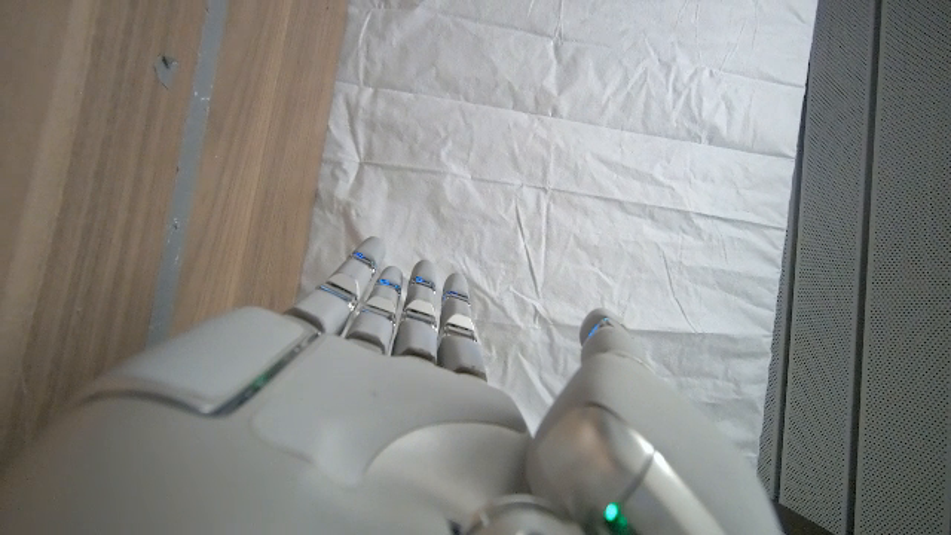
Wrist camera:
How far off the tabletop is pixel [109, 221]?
It's 0 mm up.
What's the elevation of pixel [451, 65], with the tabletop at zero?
Its height is 165 mm.
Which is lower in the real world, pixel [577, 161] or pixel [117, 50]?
Pixel [117, 50] is lower.
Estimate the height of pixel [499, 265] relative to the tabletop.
Its height is 284 mm.
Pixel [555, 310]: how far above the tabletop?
It's 385 mm up.
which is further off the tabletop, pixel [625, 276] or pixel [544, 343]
It's pixel [625, 276].
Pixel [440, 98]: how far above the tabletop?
It's 156 mm up.
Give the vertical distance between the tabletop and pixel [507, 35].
Its height is 245 mm.
